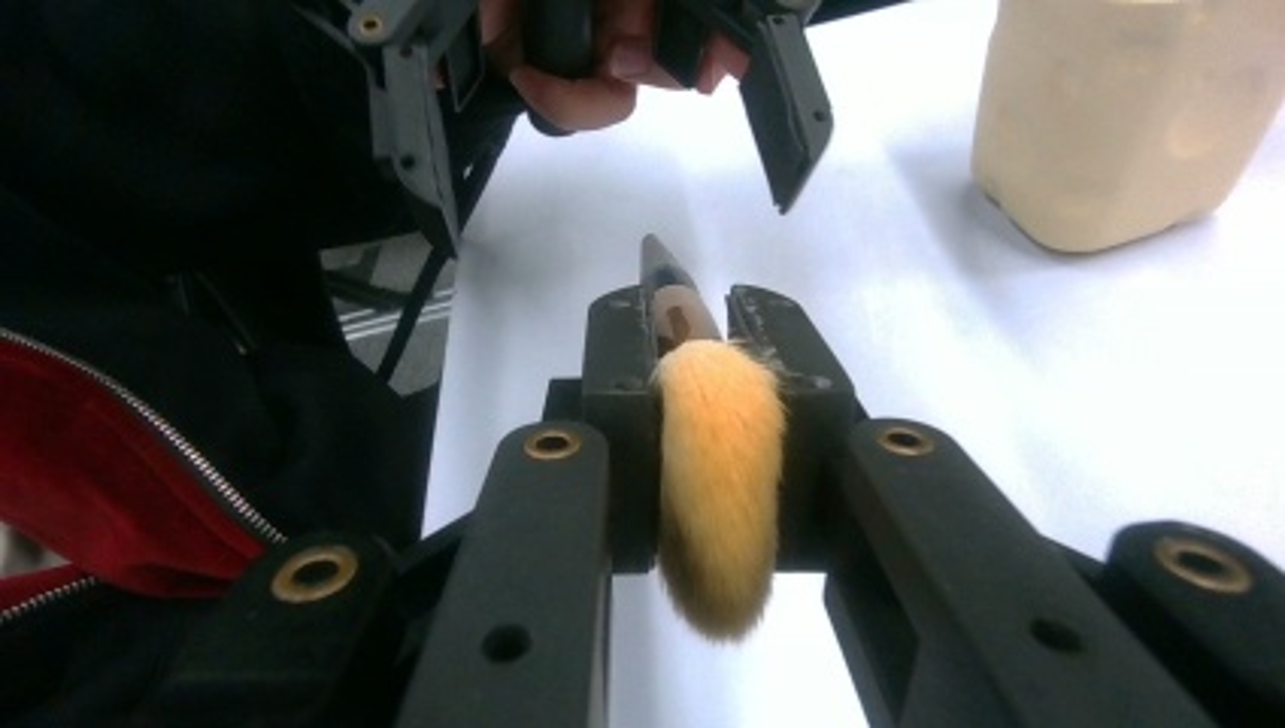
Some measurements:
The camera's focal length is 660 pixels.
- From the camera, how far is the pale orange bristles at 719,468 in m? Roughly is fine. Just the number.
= 0.07
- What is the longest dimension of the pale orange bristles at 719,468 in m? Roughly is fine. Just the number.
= 0.03
